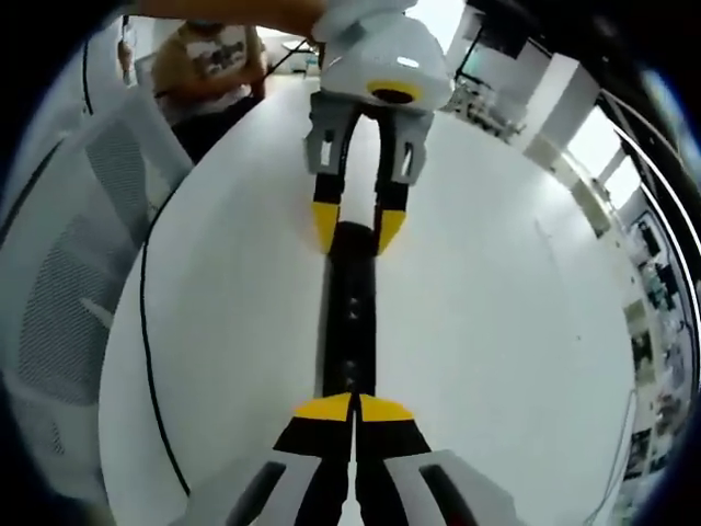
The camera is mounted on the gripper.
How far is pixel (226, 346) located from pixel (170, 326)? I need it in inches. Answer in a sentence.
The vector from pixel (226, 346) to pixel (170, 326) has a length of 2.2 inches.
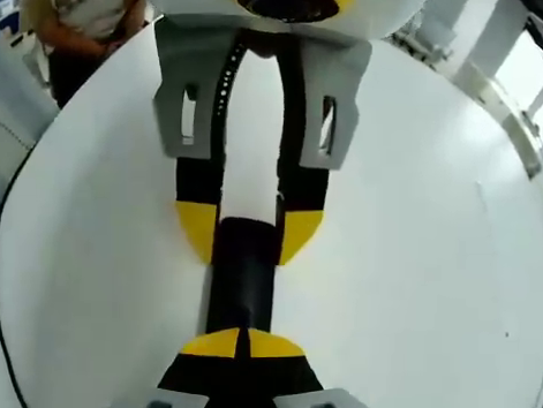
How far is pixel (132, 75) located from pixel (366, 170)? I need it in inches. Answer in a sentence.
The vector from pixel (132, 75) to pixel (366, 170) has a length of 11.0 inches.
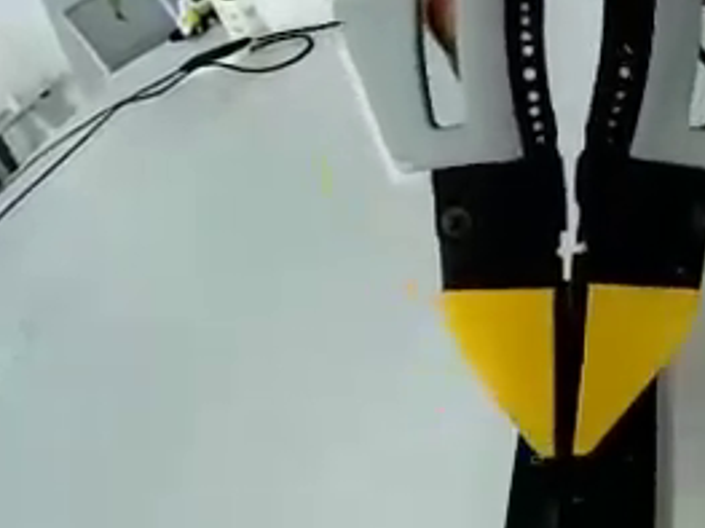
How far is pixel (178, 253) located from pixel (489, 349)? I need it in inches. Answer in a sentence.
The vector from pixel (178, 253) to pixel (489, 349) has a length of 10.1 inches.
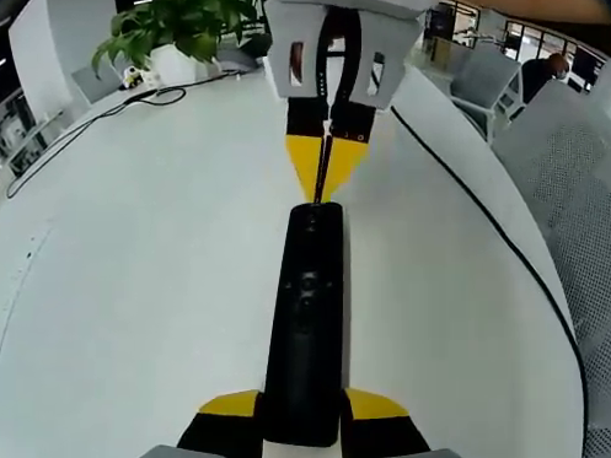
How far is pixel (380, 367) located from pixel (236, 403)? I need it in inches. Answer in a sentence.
The vector from pixel (380, 367) to pixel (236, 403) has a length of 3.2 inches.
